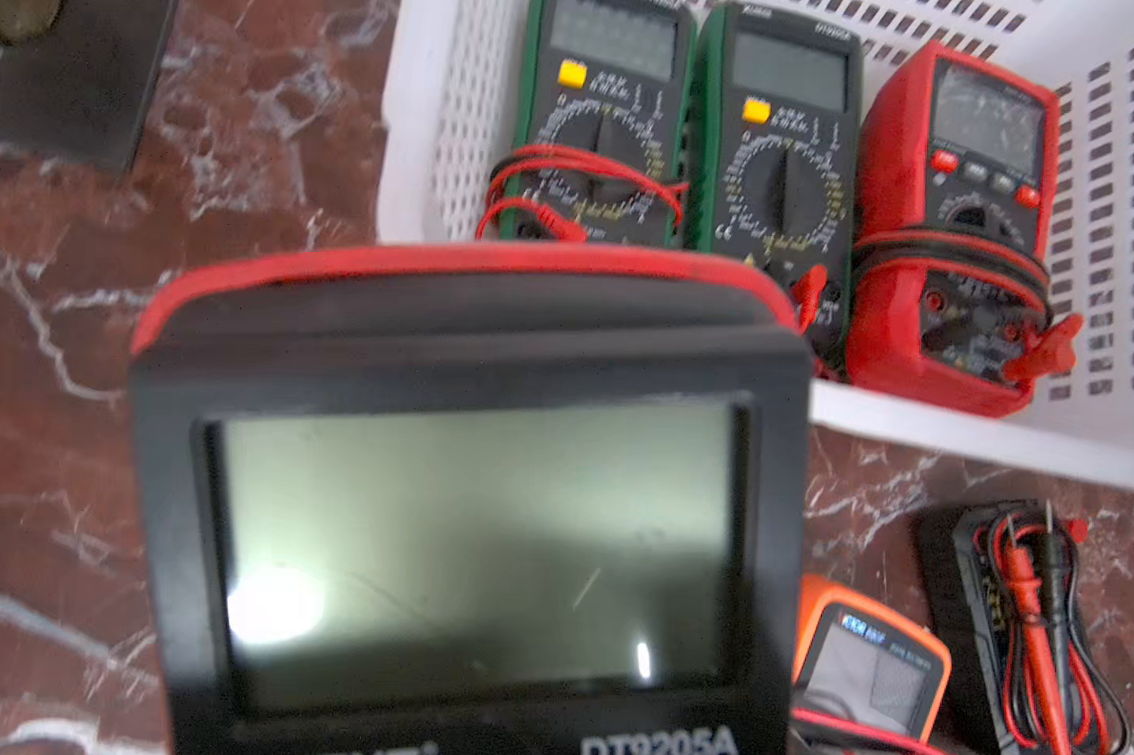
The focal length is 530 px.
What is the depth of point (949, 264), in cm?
23.2
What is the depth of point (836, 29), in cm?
28.2
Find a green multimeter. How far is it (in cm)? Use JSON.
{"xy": [777, 96], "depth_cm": 27.2}
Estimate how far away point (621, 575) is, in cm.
6.1
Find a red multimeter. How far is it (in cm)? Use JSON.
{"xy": [955, 336], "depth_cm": 23.6}
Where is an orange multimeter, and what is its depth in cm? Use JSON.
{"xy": [872, 662], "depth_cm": 22.7}
